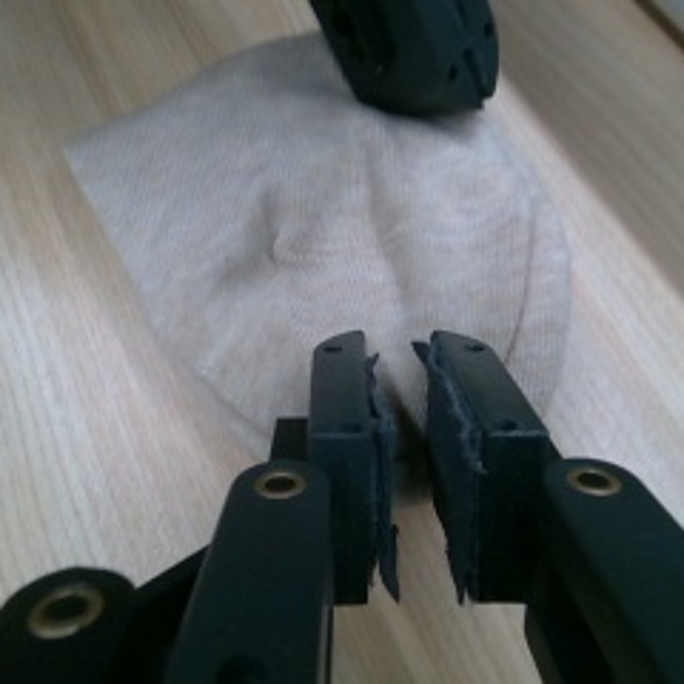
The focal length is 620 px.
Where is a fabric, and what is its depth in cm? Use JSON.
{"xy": [312, 218], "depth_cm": 10.7}
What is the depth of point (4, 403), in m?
0.123
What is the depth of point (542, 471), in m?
0.067
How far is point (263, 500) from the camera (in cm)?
6.0
